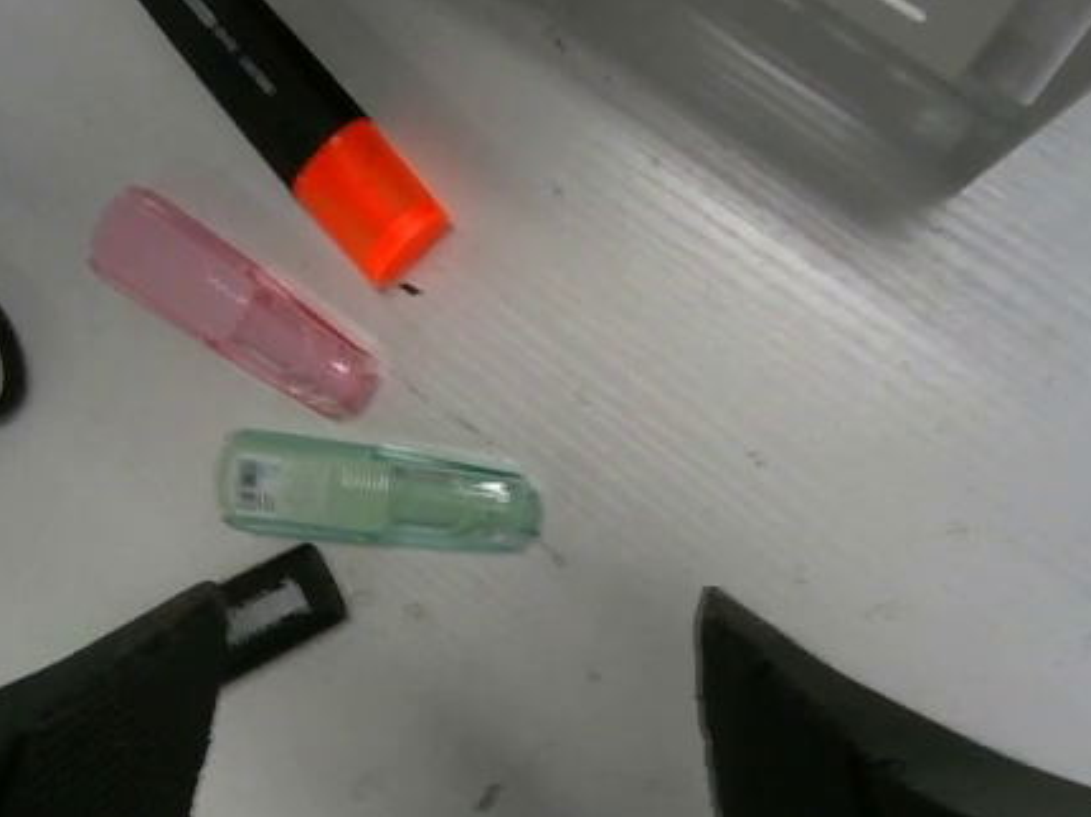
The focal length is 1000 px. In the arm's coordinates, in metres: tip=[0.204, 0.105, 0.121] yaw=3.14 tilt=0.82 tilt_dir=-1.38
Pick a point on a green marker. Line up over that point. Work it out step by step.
Green marker: at (305, 488)
Going straight down, the gripper lands at: (565, 523)
Error right in the picture ≈ -0.066 m
Error up in the picture ≈ 0.009 m
Picture right, in the arm's axes = (cos(yaw), sin(yaw)) = (cos(3.14), sin(3.14)) = (-1.000, 0.002)
Picture up, in the arm's axes = (-sin(yaw), cos(yaw)) = (-0.002, -1.000)
Move = error right * picture right + error up * picture up = -0.066 * (-1.000, 0.002) + 0.009 * (-0.002, -1.000) = (0.066, -0.009) m
Goal = tip + move = (0.204, 0.105) + (0.066, -0.009) = (0.270, 0.096) m
Length of the move = sqrt(0.066^2 + (-0.009)^2) = 0.067 m
Lined up before the move (within 0.02 m)? 0.067 >= 0.02, so no
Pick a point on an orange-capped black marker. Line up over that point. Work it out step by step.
Orange-capped black marker: at (254, 64)
Going straight down, the gripper lands at: (565, 523)
Error right in the picture ≈ -0.076 m
Error up in the picture ≈ 0.116 m
Picture right, in the arm's axes = (cos(yaw), sin(yaw)) = (cos(3.14), sin(3.14)) = (-1.000, 0.002)
Picture up, in the arm's axes = (-sin(yaw), cos(yaw)) = (-0.002, -1.000)
Move = error right * picture right + error up * picture up = -0.076 * (-1.000, 0.002) + 0.116 * (-0.002, -1.000) = (0.076, -0.116) m
Goal = tip + move = (0.204, 0.105) + (0.076, -0.116) = (0.280, -0.011) m
Length of the move = sqrt(0.076^2 + (-0.116)^2) = 0.139 m
Lined up before the move (within 0.02 m)? 0.139 >= 0.02, so no
